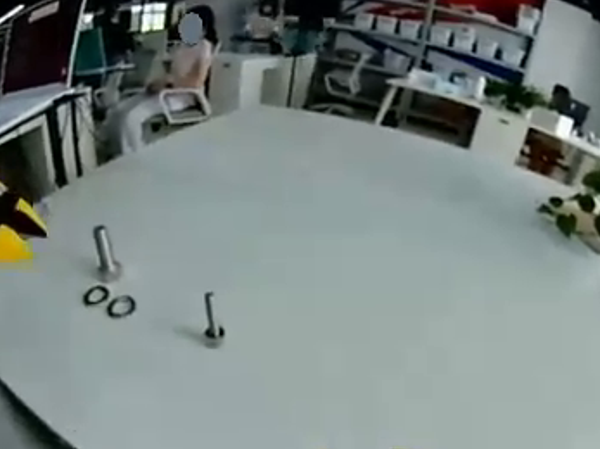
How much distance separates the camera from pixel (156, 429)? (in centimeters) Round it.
Around 25 centimeters.
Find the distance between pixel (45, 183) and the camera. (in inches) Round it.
Around 69 inches.
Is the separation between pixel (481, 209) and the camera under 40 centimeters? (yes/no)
No.
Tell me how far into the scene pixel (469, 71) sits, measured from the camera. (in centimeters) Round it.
Around 466 centimeters.
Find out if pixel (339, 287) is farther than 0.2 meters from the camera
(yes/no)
Yes.
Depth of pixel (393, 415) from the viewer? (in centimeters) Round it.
Around 27 centimeters.
